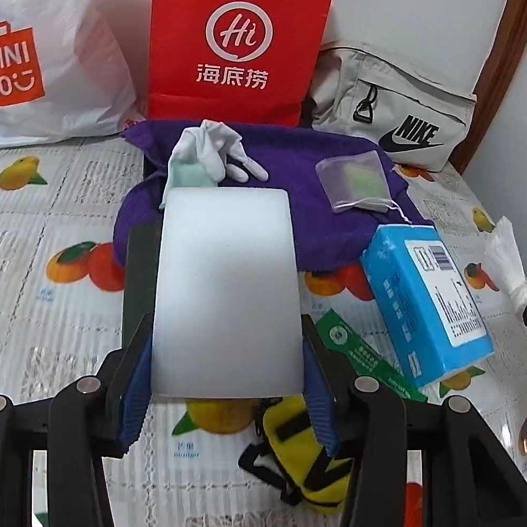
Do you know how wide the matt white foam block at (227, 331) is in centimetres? From the image, the width of the matt white foam block at (227, 331) is estimated at 4.9 cm.
